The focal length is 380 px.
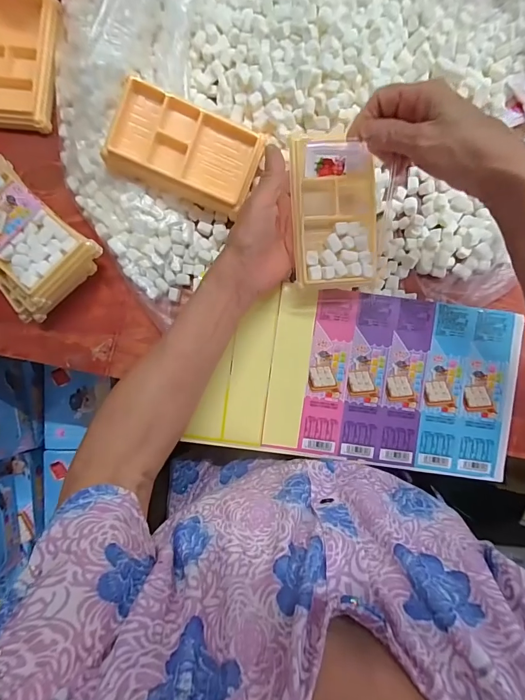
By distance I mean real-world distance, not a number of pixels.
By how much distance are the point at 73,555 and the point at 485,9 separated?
622 mm

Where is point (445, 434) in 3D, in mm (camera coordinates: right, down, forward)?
(188, 87, 396)

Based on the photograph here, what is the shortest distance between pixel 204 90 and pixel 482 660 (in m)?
0.52

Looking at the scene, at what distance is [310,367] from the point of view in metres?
0.39

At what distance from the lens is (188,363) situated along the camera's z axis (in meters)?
0.32

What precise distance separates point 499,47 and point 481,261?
0.22 metres

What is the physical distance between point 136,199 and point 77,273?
9.3cm

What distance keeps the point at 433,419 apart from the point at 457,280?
146 mm

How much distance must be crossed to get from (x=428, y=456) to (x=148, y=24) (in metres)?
0.52

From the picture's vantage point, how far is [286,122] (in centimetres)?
38.1

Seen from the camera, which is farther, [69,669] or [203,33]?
[203,33]

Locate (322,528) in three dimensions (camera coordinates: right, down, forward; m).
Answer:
(0.044, 0.132, 0.284)

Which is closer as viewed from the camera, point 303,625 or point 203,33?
point 303,625

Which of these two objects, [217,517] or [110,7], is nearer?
[217,517]

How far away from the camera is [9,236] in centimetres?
35.1

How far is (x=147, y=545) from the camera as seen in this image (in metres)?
0.28

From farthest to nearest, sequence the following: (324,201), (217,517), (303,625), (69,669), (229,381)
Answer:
(229,381)
(324,201)
(217,517)
(303,625)
(69,669)

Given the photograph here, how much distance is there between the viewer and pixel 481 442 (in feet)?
1.29

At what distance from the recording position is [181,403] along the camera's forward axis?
330 millimetres

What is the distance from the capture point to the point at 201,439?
0.40 metres

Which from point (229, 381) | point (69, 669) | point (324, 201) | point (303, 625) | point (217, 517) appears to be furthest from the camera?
point (229, 381)

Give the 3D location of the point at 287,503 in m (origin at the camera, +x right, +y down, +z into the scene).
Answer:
(0.021, 0.127, 0.319)

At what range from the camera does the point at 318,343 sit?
0.39m
